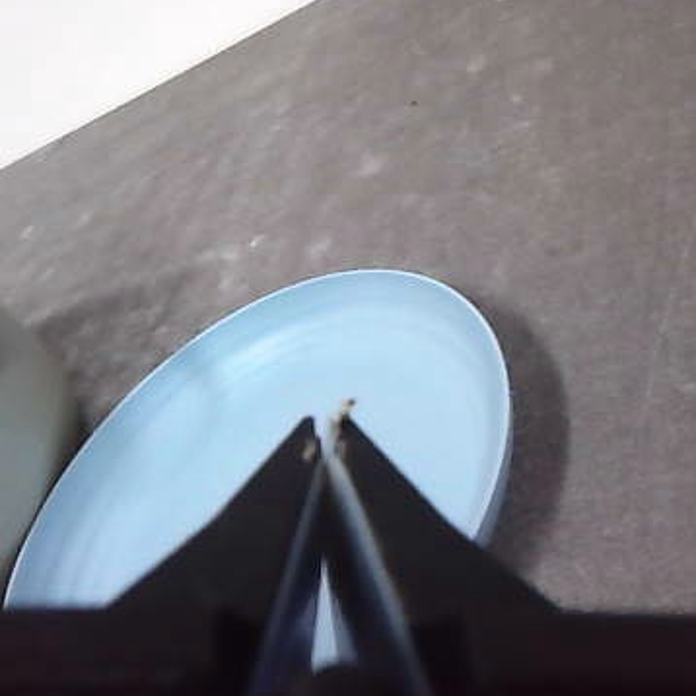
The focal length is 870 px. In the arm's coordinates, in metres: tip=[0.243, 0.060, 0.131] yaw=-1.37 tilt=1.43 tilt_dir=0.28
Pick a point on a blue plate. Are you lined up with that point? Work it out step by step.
Blue plate: pixel (391, 341)
Where the gripper would land if lowered straight down: below the picture
Offset right in the picture ≈ -0.029 m
Offset up in the picture ≈ 0.178 m
Picture right, in the arm's axes = (cos(yaw), sin(yaw)) = (cos(-1.37), sin(-1.37)) = (0.199, -0.980)
Picture up, in the arm's axes = (-sin(yaw), cos(yaw)) = (0.980, 0.199)
Move = offset right × picture right + offset up × picture up = -0.029 × (0.199, -0.980) + 0.178 × (0.980, 0.199) = (0.169, 0.064) m
Target = tip + move = (0.243, 0.060) + (0.169, 0.064) = (0.412, 0.124) m
Distance to move = √(0.169² + 0.064²) = 0.181 m
Lined up (within 0.02 m)? 0.181 ≥ 0.02, so no
